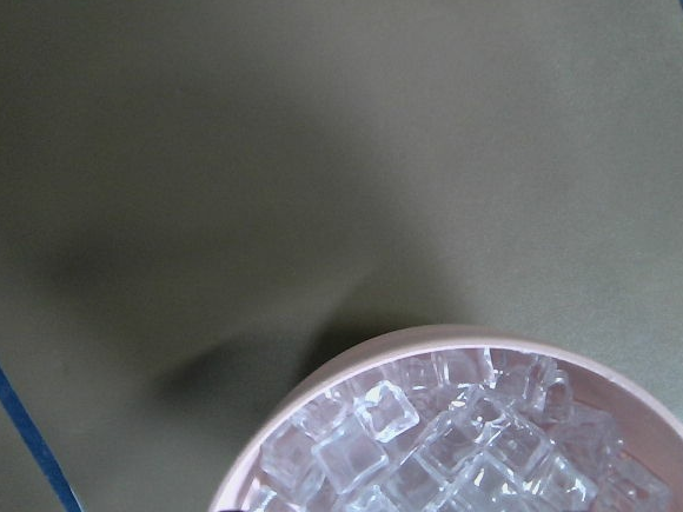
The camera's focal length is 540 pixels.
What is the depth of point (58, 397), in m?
0.290
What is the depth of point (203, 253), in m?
0.280
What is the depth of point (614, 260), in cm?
28.4
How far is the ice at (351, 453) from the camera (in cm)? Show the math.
Actual size ≈ 2.4 cm
Edges: (326, 475), (370, 439)
Apparent size = √((370 − 326)² + (475 − 439)²) = 57 px
Distance = focal length × actual size / apparent size = 540 × 2.4 / 57 = 22.7 cm
